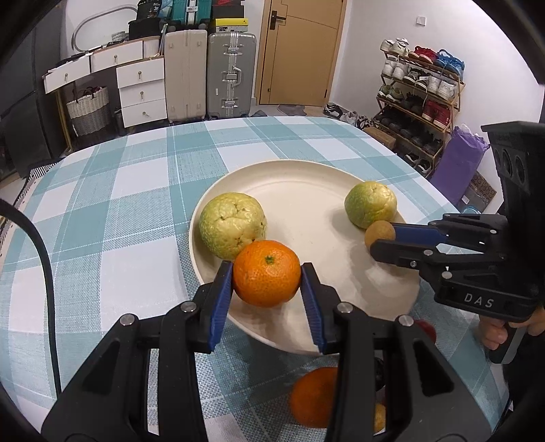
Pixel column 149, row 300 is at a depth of 14.3 cm.
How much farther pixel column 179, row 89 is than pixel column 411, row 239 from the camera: 115.9 cm.
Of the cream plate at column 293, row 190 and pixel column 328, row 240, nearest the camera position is pixel column 328, row 240.
